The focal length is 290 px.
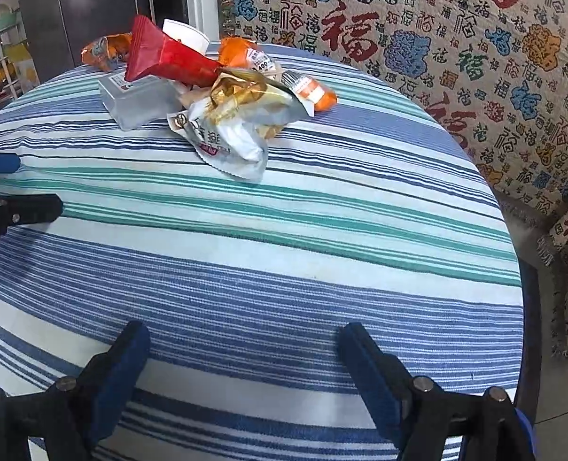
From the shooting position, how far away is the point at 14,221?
10.0 cm

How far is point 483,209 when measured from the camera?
7.33 inches

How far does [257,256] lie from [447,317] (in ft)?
0.341

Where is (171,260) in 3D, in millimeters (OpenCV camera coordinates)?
(-53, 14, 129)

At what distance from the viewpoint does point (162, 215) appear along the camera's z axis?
14.5cm

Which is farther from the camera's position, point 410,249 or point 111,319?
point 410,249

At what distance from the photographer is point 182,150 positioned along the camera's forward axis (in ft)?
0.608

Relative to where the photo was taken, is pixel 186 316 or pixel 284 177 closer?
pixel 186 316

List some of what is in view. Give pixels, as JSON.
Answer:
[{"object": "orange packet", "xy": [309, 93]}]

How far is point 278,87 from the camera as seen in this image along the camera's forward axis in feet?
0.512

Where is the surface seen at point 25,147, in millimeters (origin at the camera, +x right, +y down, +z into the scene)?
(-237, -83, 179)

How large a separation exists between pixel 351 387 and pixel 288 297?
4.8 cm

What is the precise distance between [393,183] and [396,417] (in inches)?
6.19

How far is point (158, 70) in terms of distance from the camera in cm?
13.8

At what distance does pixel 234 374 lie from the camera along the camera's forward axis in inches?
3.93

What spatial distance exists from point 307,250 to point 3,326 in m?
0.166

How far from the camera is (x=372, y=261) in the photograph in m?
0.143
